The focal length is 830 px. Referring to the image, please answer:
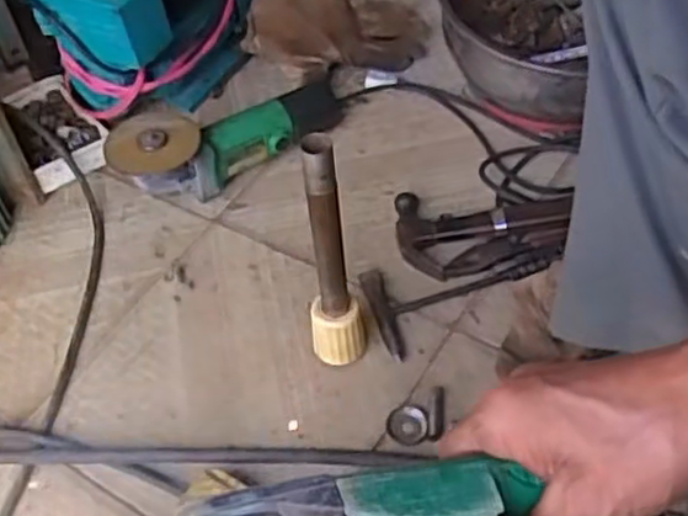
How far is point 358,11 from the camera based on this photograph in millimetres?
1083

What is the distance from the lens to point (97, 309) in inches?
33.44

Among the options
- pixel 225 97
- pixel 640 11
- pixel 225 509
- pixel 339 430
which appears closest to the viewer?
pixel 225 509

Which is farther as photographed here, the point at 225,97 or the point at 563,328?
the point at 225,97

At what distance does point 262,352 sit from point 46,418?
8.15 inches

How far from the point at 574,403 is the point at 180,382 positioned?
1.674ft

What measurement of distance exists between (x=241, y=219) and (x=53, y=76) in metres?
0.348

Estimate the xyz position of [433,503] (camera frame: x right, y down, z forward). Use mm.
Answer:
(36, 98, 334)

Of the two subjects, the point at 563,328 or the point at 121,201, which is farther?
the point at 121,201

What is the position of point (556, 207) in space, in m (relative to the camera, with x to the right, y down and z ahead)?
(0.217, -0.052, 0.851)

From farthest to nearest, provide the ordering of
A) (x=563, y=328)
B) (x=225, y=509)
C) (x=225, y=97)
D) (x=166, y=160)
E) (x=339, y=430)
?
(x=225, y=97) > (x=166, y=160) > (x=339, y=430) > (x=563, y=328) > (x=225, y=509)

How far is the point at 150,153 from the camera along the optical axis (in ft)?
2.813

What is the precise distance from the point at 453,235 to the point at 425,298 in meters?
0.077

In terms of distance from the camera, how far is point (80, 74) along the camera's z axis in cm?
95.4

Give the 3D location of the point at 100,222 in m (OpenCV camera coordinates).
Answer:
(-0.274, -0.040, 0.927)

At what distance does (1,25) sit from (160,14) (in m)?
0.324

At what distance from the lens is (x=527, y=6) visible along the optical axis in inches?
41.44

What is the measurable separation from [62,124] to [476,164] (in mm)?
494

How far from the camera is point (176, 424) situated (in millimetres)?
749

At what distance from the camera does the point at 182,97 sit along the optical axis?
41.22 inches

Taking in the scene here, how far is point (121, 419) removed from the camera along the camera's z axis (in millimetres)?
757

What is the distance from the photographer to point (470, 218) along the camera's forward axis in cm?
85.5

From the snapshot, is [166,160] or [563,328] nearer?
[563,328]
